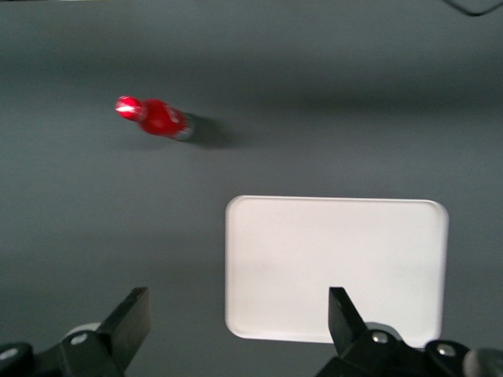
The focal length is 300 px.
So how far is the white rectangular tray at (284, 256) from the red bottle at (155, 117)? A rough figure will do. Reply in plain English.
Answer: approx 32cm
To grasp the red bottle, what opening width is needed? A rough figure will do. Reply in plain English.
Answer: The red bottle: about 5cm.
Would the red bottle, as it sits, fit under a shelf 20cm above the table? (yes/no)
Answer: yes
